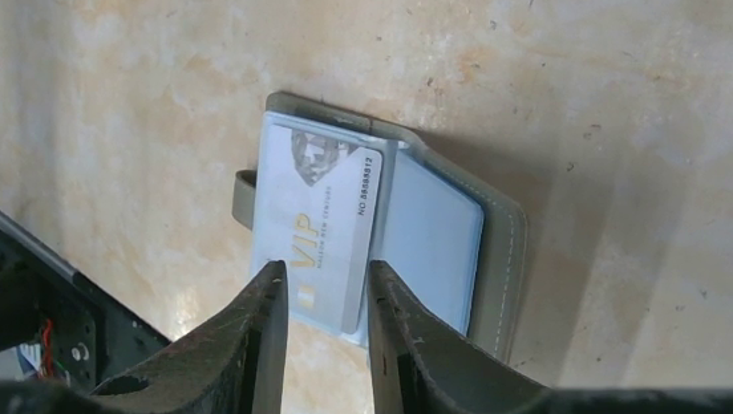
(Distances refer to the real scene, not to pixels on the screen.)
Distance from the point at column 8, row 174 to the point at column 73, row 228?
I'd say 107 mm.
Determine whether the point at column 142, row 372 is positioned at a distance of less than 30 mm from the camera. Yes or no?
no
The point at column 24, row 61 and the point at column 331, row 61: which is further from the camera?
The more distant is the point at column 24, row 61.
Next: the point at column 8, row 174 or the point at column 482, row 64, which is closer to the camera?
It's the point at column 482, row 64.
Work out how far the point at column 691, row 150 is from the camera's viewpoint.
That's 172 mm.
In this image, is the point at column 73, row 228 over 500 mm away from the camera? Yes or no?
no
